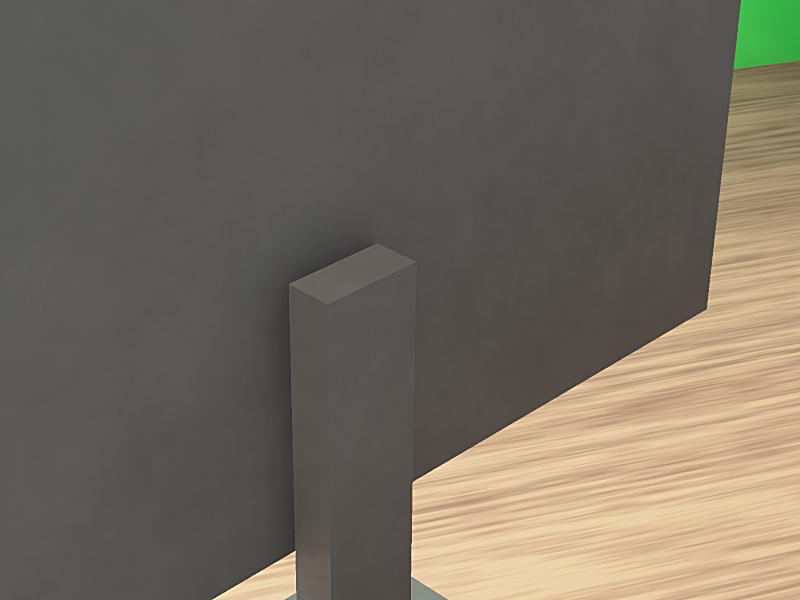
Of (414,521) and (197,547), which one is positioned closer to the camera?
(197,547)

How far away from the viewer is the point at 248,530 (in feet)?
2.722

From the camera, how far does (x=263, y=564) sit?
847mm

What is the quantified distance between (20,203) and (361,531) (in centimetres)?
26.7

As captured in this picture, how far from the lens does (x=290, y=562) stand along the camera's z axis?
3.482 feet

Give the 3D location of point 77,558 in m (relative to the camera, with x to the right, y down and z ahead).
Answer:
(-0.137, 0.110, 0.754)

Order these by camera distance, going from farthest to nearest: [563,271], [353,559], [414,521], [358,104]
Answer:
[414,521] > [563,271] > [353,559] > [358,104]

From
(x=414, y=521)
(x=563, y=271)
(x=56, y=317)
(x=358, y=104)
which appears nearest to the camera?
(x=56, y=317)

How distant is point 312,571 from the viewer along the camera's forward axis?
85.4 cm

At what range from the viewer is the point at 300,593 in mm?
869

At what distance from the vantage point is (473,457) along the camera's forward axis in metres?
1.158

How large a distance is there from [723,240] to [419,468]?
22.97 inches

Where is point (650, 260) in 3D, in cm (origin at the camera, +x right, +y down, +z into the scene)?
(14.1, -2.2, 100.0)

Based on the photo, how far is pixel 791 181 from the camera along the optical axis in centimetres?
151.6

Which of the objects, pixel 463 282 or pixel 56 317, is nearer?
pixel 56 317

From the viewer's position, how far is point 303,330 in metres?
0.789

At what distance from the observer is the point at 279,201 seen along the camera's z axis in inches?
30.06

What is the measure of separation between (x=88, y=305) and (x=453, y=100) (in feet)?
0.694

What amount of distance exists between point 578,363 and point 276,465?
0.741 feet

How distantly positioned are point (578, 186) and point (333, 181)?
0.184m

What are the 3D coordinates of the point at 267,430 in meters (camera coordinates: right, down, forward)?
(-0.061, 0.060, 0.813)

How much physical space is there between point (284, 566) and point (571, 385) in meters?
0.210
